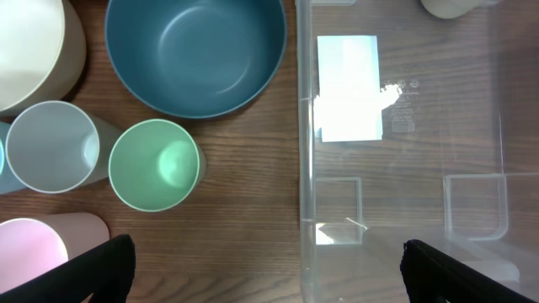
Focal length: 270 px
If you cropped inward from the right edge of this photo, which would be cut off first, the green cup at (157, 159) or the pink cup at (44, 240)?
A: the green cup
B: the pink cup
Answer: A
Which direction, left or right, must x grow across the image so that the pink cup at (44, 240) gets a smaller x than the green cup at (157, 159)?
A: right
B: left
Answer: A
